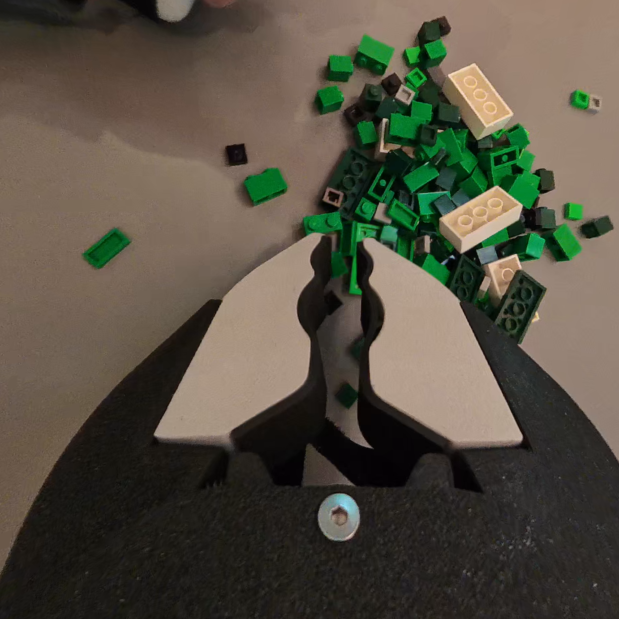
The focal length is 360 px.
From the lens, the spot at 604,11 is about 17.3 cm away.
A straight line from the spot at 187,213 to the spot at 16,19 would be 10.4 cm long.
From the camera's viewpoint, the farther of the spot at 16,19 and the spot at 363,419 is the spot at 16,19.
Measured from the camera, the spot at 187,213 is 15.6 cm away.
The actual distance between the spot at 22,489 and the spot at 363,419 is close to 14.4 cm.
The distance separating the spot at 333,340 and the spot at 604,11 is roughly 24.4 cm.
